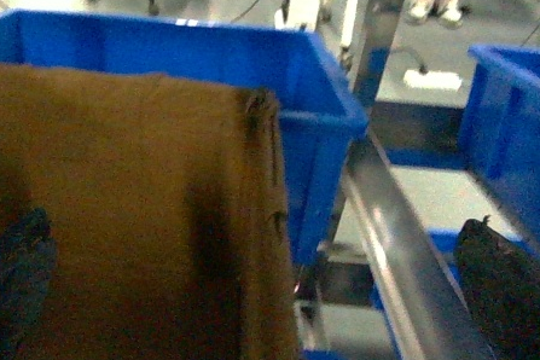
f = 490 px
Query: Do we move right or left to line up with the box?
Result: Easy: left.
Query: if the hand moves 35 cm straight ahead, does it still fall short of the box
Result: no
